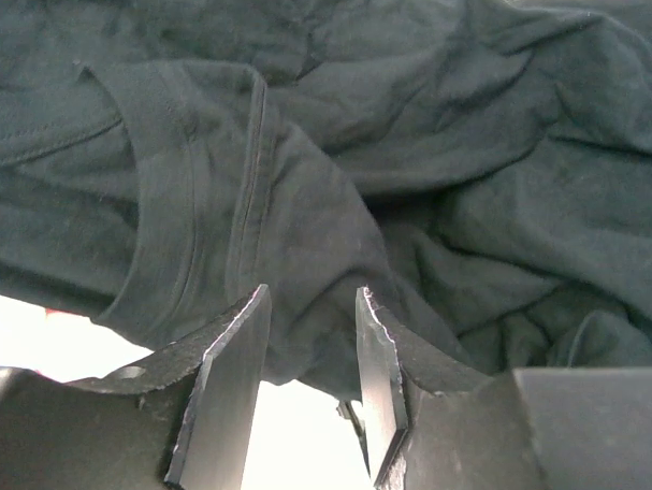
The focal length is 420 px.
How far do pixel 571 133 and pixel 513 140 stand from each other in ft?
0.12

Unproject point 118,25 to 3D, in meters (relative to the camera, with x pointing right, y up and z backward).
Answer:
(-0.093, 0.099, -0.189)

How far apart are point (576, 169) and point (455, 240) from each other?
91mm

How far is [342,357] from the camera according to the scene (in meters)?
0.20

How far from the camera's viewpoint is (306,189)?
193 millimetres

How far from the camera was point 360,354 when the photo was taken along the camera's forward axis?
0.13m

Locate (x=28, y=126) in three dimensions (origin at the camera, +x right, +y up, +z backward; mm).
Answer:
(-114, 45, -161)

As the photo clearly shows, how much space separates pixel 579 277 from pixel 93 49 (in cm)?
27.8

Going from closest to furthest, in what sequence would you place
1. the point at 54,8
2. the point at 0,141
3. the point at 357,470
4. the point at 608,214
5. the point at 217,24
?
the point at 0,141, the point at 54,8, the point at 217,24, the point at 608,214, the point at 357,470

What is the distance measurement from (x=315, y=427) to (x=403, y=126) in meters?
0.23

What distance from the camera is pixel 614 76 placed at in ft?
0.86

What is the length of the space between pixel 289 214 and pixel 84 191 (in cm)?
8.3

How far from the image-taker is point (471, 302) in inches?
10.44

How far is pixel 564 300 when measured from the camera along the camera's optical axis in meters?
0.25

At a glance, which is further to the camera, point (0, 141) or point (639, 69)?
point (639, 69)

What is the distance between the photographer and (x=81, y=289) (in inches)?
6.64

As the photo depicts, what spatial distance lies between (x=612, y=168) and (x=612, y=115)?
0.03 meters

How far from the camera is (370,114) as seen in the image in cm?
24.1

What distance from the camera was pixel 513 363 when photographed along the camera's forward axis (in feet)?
0.82

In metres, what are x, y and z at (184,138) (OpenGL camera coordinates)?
(-0.060, 0.045, -0.178)

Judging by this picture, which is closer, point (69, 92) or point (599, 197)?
point (69, 92)

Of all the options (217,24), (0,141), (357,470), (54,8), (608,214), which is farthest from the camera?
(357,470)

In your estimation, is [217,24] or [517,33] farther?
[517,33]
